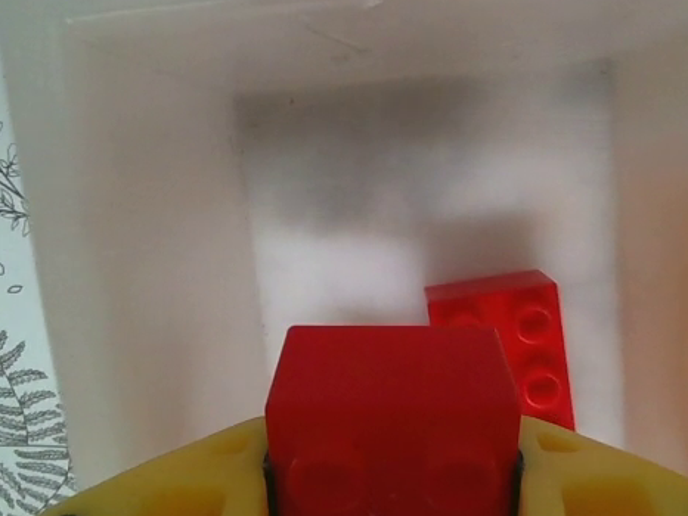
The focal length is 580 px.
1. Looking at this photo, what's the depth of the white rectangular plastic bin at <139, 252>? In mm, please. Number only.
100
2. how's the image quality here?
it's a bit soft and grainy, with fairly muted lighting.
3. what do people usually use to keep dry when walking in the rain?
an umbrella or raincoat
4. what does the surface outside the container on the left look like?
white with black leaf drawings
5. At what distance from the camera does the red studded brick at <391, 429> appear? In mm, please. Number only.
74
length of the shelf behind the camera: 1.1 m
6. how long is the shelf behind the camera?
1.1 m
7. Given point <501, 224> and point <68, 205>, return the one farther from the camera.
point <501, 224>
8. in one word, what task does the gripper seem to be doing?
stacking
